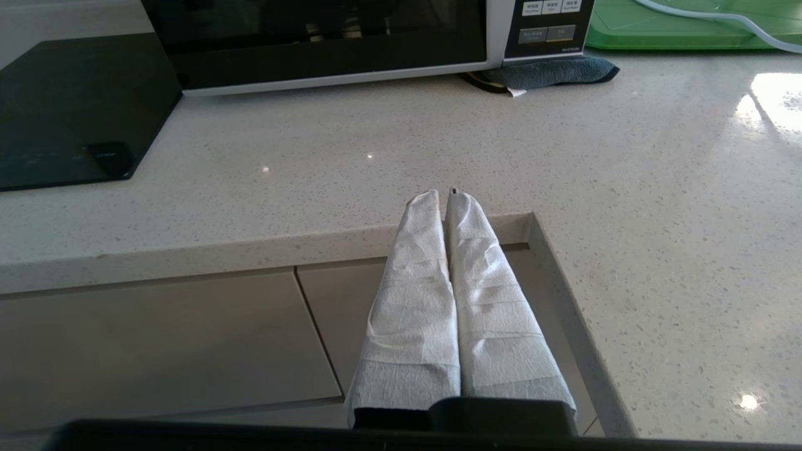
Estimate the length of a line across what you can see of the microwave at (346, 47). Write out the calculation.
Real span ≈ 48.7 cm
Edges: (163, 47), (583, 47)
Span in the image = 583 - 163 = 420 px
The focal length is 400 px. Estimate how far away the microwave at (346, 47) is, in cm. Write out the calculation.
Distance = focal length × real span / span in the image = 400 × 48.7 / 420 = 46.4 cm
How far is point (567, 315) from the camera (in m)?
0.289
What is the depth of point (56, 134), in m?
0.471
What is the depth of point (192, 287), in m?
0.392
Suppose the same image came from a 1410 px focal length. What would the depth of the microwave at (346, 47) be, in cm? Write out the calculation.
Distance = focal length × real span / span in the image = 1410 × 48.7 / 420 = 163.5 cm
